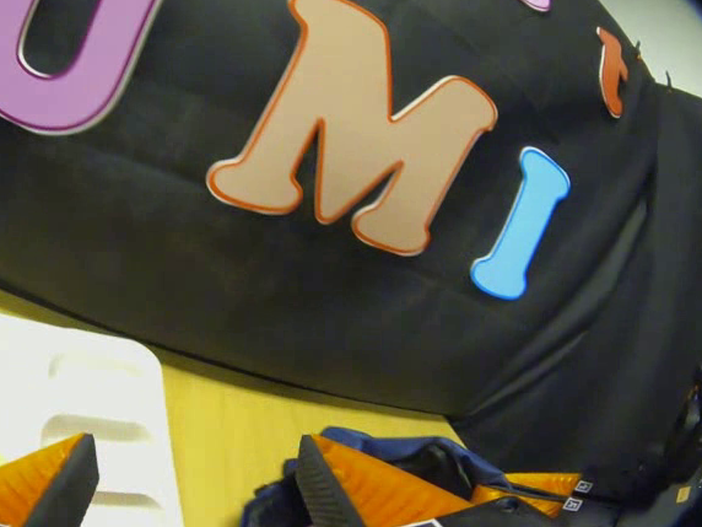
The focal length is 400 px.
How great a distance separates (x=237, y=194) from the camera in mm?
415

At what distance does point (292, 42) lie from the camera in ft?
1.155

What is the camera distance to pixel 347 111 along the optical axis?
413mm

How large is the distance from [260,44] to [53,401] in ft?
1.362

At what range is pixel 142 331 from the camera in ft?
1.659

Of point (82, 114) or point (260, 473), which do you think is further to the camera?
point (260, 473)

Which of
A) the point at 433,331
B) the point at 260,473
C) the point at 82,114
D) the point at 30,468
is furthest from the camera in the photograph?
the point at 433,331

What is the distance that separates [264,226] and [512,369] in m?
0.647

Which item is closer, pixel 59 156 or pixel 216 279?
pixel 59 156

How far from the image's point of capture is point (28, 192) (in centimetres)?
34.6

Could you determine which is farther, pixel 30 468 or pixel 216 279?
pixel 216 279

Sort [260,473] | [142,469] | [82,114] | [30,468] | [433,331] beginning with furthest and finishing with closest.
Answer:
1. [433,331]
2. [260,473]
3. [82,114]
4. [142,469]
5. [30,468]

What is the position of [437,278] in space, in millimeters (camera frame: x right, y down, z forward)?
(137, 25, 606)

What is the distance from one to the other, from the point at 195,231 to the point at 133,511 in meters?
0.349

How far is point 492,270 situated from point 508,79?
1.096 ft

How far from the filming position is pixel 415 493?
0.101 m

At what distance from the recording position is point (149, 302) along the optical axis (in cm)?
47.8

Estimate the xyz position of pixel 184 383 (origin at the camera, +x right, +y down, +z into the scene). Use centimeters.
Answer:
(-23.6, 20.6, 52.0)

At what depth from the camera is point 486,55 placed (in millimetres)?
459

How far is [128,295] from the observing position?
463mm

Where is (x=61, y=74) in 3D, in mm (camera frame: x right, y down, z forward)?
(-276, -235, 283)

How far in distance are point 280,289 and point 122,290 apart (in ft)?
0.709

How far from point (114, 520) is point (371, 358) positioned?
1.657ft
